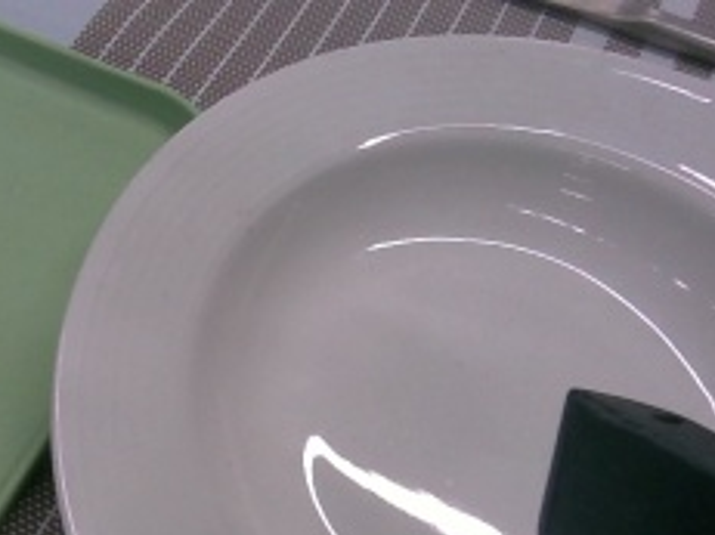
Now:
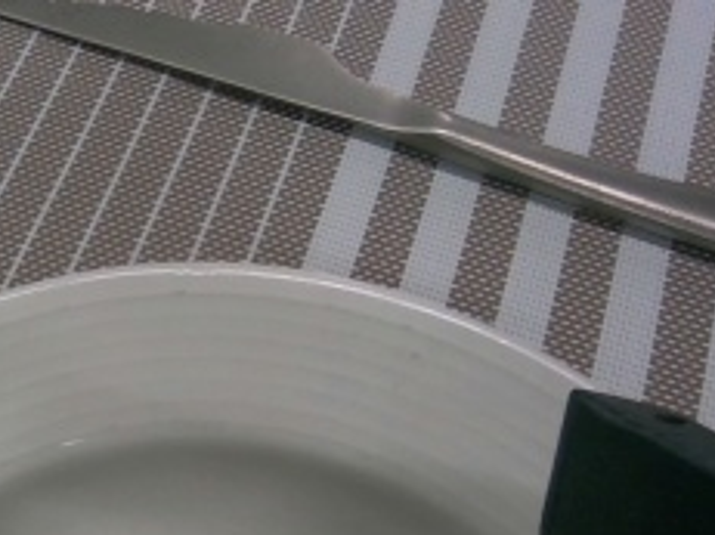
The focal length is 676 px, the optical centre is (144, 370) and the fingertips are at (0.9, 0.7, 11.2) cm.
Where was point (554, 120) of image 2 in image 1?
out of view
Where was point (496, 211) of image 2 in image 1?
[688, 75]
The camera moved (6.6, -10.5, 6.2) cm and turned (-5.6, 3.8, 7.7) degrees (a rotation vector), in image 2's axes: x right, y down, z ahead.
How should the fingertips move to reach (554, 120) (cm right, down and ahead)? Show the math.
Same point in image 1: out of view, so can't triangulate
Depth ~ 16.7 cm
Right of the camera ~ 10.3 cm
Down from the camera ~ -6.3 cm
From the fingertips = (right, down, depth) - fingertips = (10.3, -6.3, 16.7) - (0.9, 0.7, 11.2) = (9.4, -7.0, 5.5) cm
Is that point where the fingertips would close? no
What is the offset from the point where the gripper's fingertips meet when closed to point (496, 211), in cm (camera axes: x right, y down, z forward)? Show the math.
Same point in image 1: (688, 75)
Lens distortion: small
Corrected for the turn = (688, 75) rotated by (5.6, -3.8, -7.7) degrees = (596, -60)
Disparity in y = -60 - 211 = -271 px
Pixels from centre = -60 - 370 = -430 px
Depth = (focal length * move down - pixels from centre * move ahead) / disparity = (676 * (-10.5) - (-430) * 6.2) / (-271) = (-7098 - (-2666)) / (-271) = -4432 / (-271) = 16.4 cm
Right of the camera = (x - centre x) * depth / focal length = (496 - 144) * 16.4 / 676 = 8.5 cm
Down from the camera = (y - centre y) * depth / focal length = (211 - 370) * 16.4 / 676 = -3.9 cm
From the fingertips = (right, down, depth) - fingertips = (8.5, -3.9, 16.4) - (0.9, 0.7, 11.2) = (7.6, -4.6, 5.2) cm
Is that point where the fingertips would close? no
